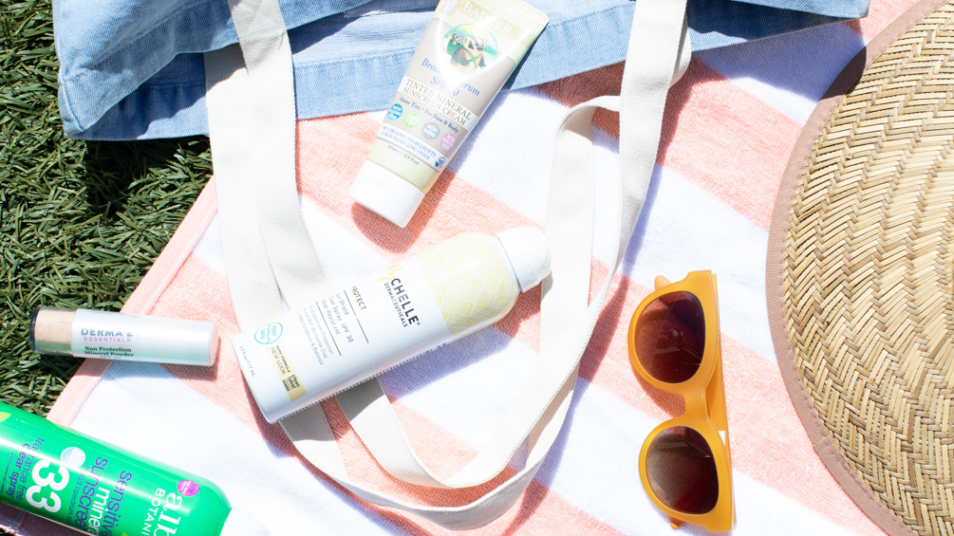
### Along whichever side is longest, how long is the sunglasses frame? [mm] No need to be exact. Answer in JSON.
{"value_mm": 144}

### i need the depth for the green alba botanica spray can
[mm] No need to be exact. Answer in JSON.
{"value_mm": 626}

### Depth to the sunglasses frame, please. [mm] No need to be exact. Answer in JSON.
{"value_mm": 629}

### Looking at this picture, how long is the orange sunglasses? [mm] No need to be exact. Answer in JSON.
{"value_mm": 140}

